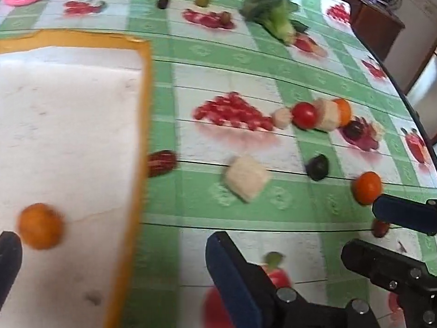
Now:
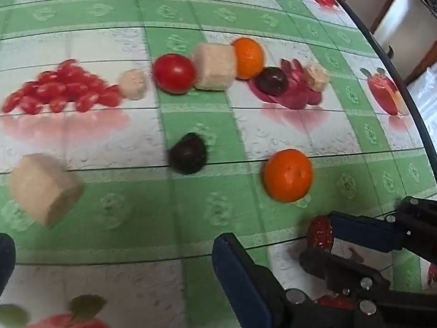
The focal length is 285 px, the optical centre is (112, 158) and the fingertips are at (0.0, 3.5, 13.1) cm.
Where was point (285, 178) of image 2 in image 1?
[369, 188]
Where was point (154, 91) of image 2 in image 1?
[291, 125]
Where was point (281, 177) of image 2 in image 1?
[367, 188]
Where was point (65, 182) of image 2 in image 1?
[266, 175]
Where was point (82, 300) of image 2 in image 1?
[272, 255]
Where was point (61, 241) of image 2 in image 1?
[254, 215]
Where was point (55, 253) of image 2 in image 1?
[252, 223]
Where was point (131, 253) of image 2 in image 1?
[294, 225]
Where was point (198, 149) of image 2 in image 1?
[326, 165]
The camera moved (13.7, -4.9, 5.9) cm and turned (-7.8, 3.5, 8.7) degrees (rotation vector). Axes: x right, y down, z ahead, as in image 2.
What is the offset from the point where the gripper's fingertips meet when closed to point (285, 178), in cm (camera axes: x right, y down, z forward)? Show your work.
Same point in image 1: (369, 188)
Lens distortion: too large to triangulate
Estimated depth ~ 15.3 cm
Right of the camera ~ 10.7 cm
Down from the camera ~ 1.2 cm
Offset = (right, down, depth) - fingertips = (10.7, 1.2, 15.3) - (0.0, 3.5, 13.1) = (10.7, -2.3, 2.2) cm
Between the fingers? no
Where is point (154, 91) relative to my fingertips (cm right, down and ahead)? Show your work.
Same point in image 1: (291, 125)
Lens distortion: too large to triangulate
Estimated depth ~ 21.1 cm
Right of the camera = (x - centre x) * depth / focal length = (154 - 112) * 21.1 / 285 = 3.1 cm
Down from the camera = (y - centre y) * depth / focal length = (91 - 158) * 21.1 / 285 = -5.0 cm
Offset = (right, down, depth) - fingertips = (3.1, -5.0, 21.1) - (0.0, 3.5, 13.1) = (3.1, -8.5, 8.0) cm
Between the fingers? no
